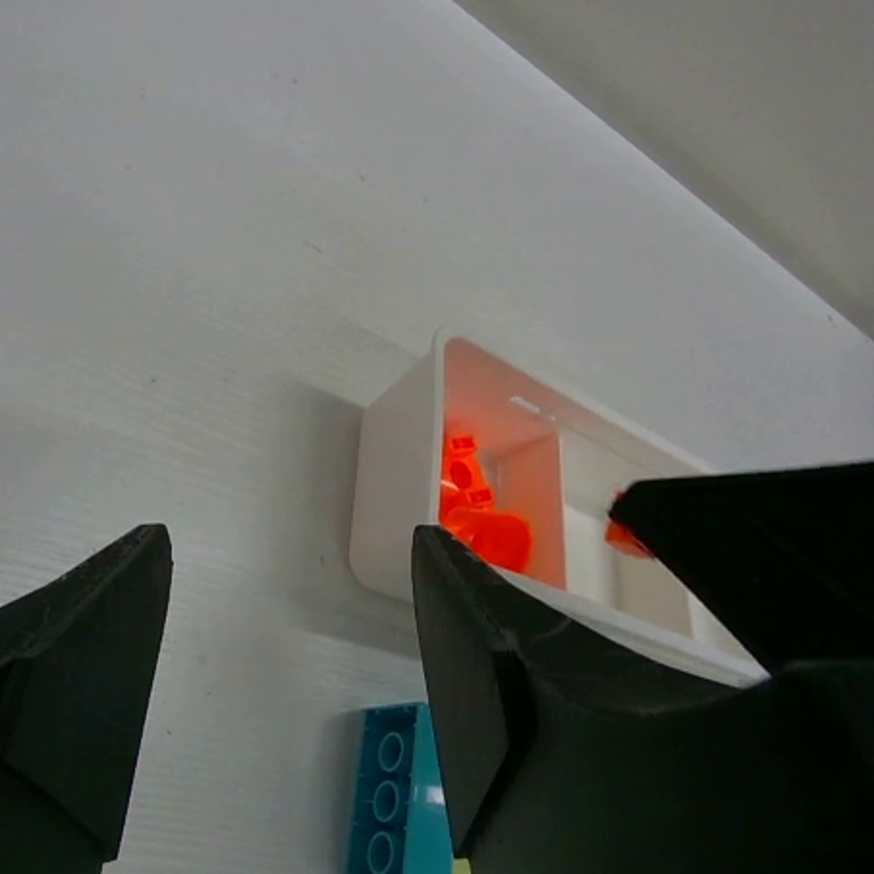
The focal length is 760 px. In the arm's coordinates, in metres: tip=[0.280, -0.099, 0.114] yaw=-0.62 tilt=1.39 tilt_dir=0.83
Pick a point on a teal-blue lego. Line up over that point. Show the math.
Teal-blue lego: at (400, 834)
Spot straight below the gripper: (112, 646)
Error right in the image ≈ 0.093 m
Error up in the image ≈ -0.053 m
Image right, in the arm's axes = (cos(yaw), sin(yaw)) = (cos(-0.62), sin(-0.62)) = (0.814, -0.581)
Image up, in the arm's axes = (-sin(yaw), cos(yaw)) = (0.581, 0.814)
Move = error right × image right + error up × image up = 0.093 × (0.814, -0.581) + (-0.053) × (0.581, 0.814) = (0.045, -0.097) m
Target = tip + move = (0.280, -0.099) + (0.045, -0.097) = (0.325, -0.196) m
Distance to move = √(0.045² + (-0.097)²) = 0.107 m
Lined up to begin with (within 0.02 m)? 0.107 ≥ 0.02, so no
